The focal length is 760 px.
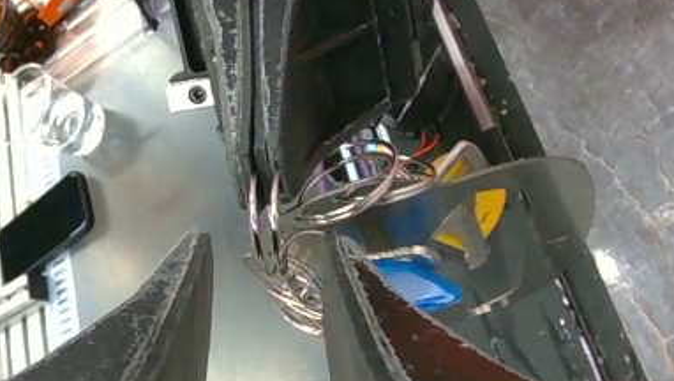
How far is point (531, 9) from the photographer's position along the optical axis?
609mm

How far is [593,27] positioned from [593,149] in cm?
9.5

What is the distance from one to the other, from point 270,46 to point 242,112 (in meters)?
0.02

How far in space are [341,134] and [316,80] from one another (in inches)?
0.60

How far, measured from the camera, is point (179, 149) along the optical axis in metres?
0.76

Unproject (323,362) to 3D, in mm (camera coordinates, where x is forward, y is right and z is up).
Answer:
(623, -12, -139)

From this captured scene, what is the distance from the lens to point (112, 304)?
758 mm

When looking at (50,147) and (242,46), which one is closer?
(242,46)

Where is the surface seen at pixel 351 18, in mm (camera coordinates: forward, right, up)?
(209, 4, 48)

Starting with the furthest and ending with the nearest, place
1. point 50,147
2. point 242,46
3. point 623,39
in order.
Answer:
point 50,147 → point 623,39 → point 242,46

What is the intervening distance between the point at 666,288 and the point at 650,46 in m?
0.17

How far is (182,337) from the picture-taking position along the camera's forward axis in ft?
0.31

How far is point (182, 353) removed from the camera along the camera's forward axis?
89 mm

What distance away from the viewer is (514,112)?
0.61 meters

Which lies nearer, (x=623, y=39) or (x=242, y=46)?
(x=242, y=46)

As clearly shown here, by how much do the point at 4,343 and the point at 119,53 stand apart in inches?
13.76

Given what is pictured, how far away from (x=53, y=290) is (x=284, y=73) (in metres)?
0.72

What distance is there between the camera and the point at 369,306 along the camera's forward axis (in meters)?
0.10

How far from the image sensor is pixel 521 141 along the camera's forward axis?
1.948ft

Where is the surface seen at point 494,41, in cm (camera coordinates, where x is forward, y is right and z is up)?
(61.7, 12.5, 12.0)

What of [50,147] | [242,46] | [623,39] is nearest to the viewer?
[242,46]

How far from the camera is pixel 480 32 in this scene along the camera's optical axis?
63.0cm
